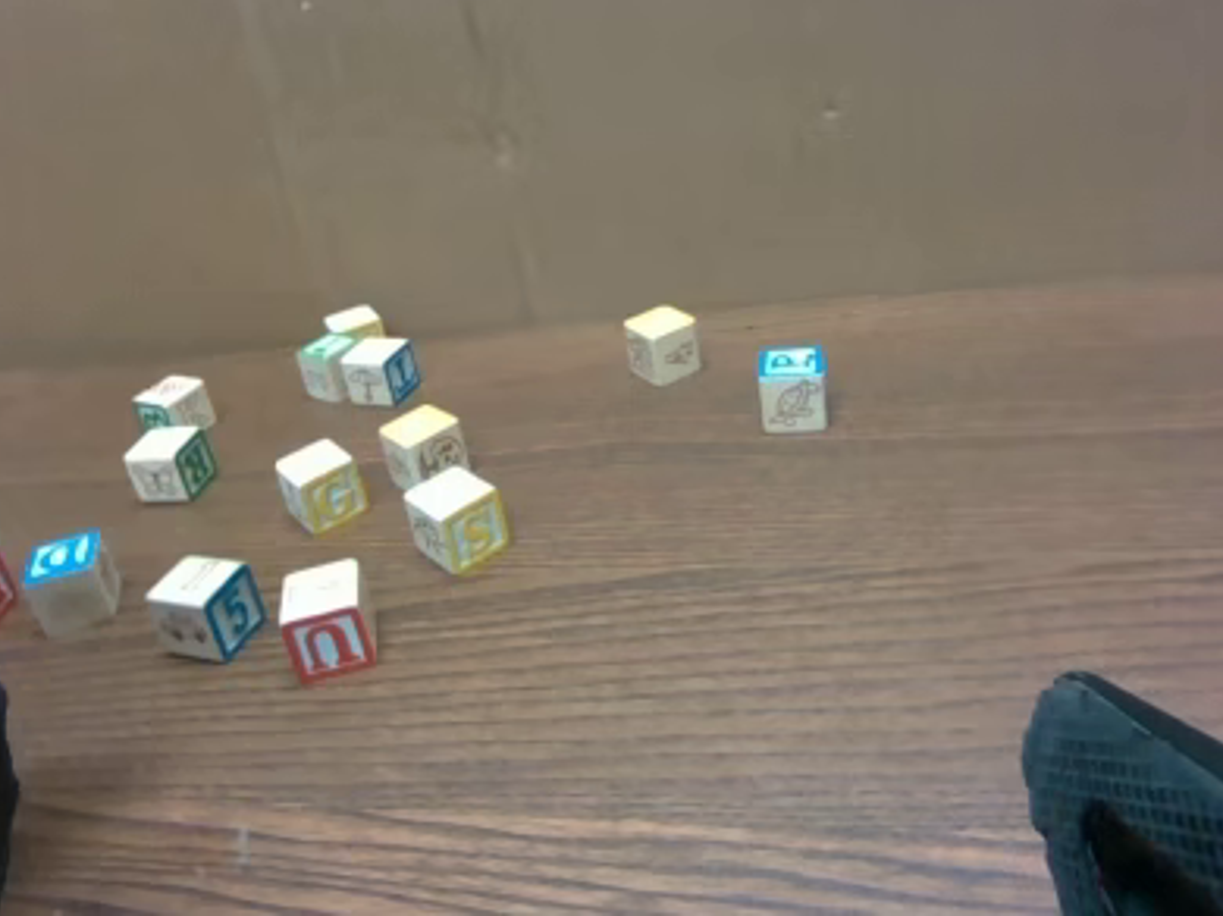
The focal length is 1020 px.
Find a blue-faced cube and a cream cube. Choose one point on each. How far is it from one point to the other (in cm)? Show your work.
Blue-faced cube: at (791, 365), depth ≈ 48.0 cm
Cream cube: at (660, 334), depth ≈ 54.2 cm
Offset in the image plane ≈ 5.7 cm
Depth offset = 54.2 - 48.0 = 6.2 cm
Total distance = √(offset in the image plane² + depth offset²) = √(5.7² + 6.2²) = 8.4 cm
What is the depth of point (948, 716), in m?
0.32
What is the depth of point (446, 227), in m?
0.65
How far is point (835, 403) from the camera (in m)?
0.50
